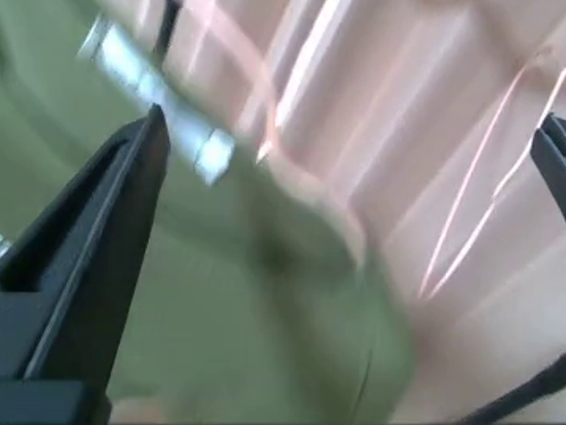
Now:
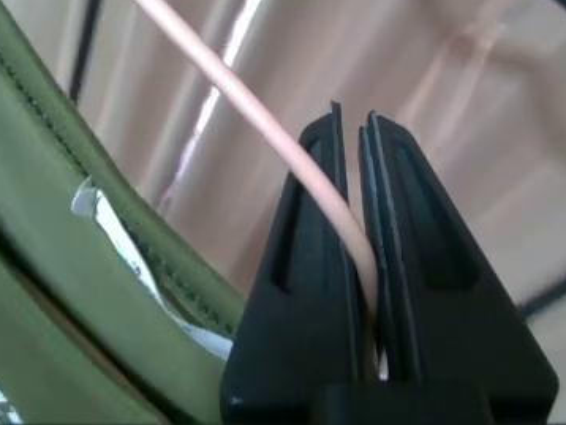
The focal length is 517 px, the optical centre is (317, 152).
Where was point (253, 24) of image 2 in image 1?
[318, 53]
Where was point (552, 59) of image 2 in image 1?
out of view
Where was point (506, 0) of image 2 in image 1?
out of view
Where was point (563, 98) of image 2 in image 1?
out of view
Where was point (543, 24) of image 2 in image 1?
out of view
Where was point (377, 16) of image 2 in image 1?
[442, 46]
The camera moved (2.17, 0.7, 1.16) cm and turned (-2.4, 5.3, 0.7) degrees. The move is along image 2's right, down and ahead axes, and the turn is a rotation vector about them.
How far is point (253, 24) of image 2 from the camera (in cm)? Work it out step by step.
In image 1: (318, 53)
Lens distortion: small
Without the rotation = (318, 53) rotated by (2.4, -5.3, -0.7) degrees = (268, 30)
Parallax in x = 268 − 253 = 15 px
Pixels from centre = 268 − 317 = -49 px
Depth = (focal length × move right − pixels from centre × move ahead) / parallax = (517 × 2.17 − (-49) × 1.16) / 15 = (1121.89 − (-56.84)) / 15 = 1178.73 / 15 = 78.6 cm
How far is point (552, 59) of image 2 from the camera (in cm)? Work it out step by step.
In image 1: out of view, so can't triangulate
Estimated depth ≈ 60.9 cm
